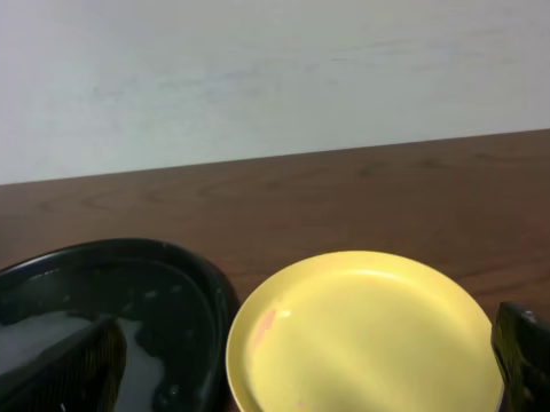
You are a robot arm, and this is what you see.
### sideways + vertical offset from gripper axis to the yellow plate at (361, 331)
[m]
0.049 meters right, 0.141 meters down

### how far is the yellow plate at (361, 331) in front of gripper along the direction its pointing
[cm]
15.3 centimeters

